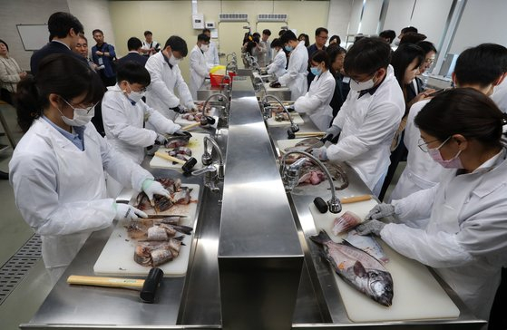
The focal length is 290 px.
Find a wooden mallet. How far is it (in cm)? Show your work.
Location: (127, 283)
Edge pixels: (67, 279), (158, 285)
Size in pixels = sqrt((158 - 67)**2 + (285 - 279)**2) = 91 px
True size ~ 31.5 cm
Depth = focal length * true size / size in pixels = 290 * 31.5 / 91 = 100.4 cm
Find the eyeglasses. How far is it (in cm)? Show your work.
Location: (84, 109)
Edge pixels: (62, 99), (92, 108)
Size in pixels = sqrt((92 - 62)**2 + (108 - 99)**2) = 31 px
True size ~ 13.4 cm
Depth = focal length * true size / size in pixels = 290 * 13.4 / 31 = 125.4 cm
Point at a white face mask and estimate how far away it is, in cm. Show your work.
Location: (79, 115)
Edge pixels: (62, 118), (94, 113)
Size in pixels = sqrt((94 - 62)**2 + (118 - 113)**2) = 32 px
True size ~ 13.7 cm
Depth = focal length * true size / size in pixels = 290 * 13.7 / 32 = 124.2 cm
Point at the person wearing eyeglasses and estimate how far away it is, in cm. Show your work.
Location: (67, 160)
Edge pixels: (54, 55), (62, 273)
Size in pixels = sqrt((62 - 54)**2 + (273 - 55)**2) = 218 px
True size ~ 86.3 cm
Depth = focal length * true size / size in pixels = 290 * 86.3 / 218 = 114.8 cm
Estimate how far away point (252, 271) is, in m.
0.778
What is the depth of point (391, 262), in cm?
116.7
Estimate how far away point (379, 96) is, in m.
1.692
